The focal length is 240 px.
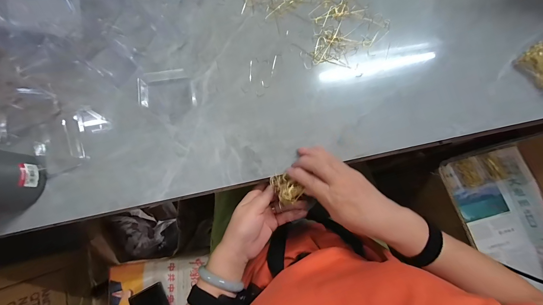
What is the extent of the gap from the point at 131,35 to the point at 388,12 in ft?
1.460

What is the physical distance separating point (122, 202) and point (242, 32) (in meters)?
0.329

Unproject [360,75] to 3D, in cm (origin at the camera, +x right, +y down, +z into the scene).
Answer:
(14.7, -12.8, 39.5)

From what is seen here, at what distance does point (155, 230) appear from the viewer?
63.9 centimetres

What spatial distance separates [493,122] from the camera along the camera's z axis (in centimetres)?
37.9

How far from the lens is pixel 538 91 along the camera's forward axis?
0.399 metres

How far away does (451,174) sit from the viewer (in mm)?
635

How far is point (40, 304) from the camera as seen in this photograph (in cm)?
49.6

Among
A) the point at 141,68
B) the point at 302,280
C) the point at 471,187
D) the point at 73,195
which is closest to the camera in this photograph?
the point at 302,280

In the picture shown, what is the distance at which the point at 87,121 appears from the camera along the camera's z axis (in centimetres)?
37.2

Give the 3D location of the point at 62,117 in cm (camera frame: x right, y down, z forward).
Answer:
(-32.5, -5.5, 37.2)

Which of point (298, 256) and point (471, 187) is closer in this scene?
point (298, 256)

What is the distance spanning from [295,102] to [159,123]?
0.216 metres

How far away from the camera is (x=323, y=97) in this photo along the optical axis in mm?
386

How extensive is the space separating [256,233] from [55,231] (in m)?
0.536

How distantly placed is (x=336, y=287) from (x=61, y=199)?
0.398 metres

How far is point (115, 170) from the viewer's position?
362 mm

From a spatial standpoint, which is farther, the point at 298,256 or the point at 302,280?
the point at 298,256

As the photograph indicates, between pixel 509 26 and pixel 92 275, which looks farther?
pixel 92 275

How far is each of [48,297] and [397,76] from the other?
825 millimetres

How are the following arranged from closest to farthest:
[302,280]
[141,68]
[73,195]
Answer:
1. [302,280]
2. [73,195]
3. [141,68]

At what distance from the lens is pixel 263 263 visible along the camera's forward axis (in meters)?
0.405

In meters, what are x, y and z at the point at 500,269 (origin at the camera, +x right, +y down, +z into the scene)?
(0.287, 0.147, 0.300)
